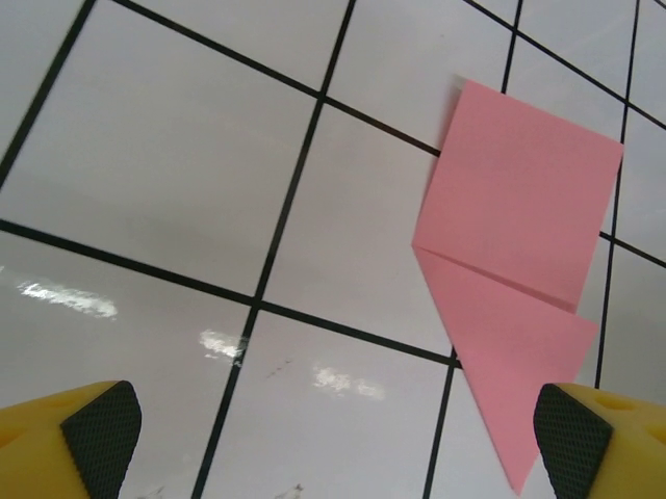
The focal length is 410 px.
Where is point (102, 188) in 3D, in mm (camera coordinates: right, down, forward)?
(-86, -24, 154)

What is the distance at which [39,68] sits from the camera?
152 mm

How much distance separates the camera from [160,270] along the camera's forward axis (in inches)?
6.20

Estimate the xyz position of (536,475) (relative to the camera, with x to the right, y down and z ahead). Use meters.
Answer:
(0.105, 0.114, 0.208)

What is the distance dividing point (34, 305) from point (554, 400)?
16.0 cm

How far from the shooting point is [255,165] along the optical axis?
177 millimetres

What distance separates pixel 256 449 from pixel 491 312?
131 mm

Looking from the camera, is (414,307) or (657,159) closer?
(414,307)

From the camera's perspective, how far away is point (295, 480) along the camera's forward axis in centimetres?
16.5

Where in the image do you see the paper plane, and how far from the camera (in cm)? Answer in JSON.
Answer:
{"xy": [510, 239], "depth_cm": 22.3}

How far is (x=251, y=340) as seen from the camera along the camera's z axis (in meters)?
0.17

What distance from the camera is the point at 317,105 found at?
0.628ft

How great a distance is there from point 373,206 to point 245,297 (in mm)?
73

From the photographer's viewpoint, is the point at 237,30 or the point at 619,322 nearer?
the point at 237,30

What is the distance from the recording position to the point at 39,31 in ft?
0.50

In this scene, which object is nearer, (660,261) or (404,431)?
(404,431)

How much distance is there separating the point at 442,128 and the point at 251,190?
0.357ft

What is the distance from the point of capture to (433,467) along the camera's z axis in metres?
0.19
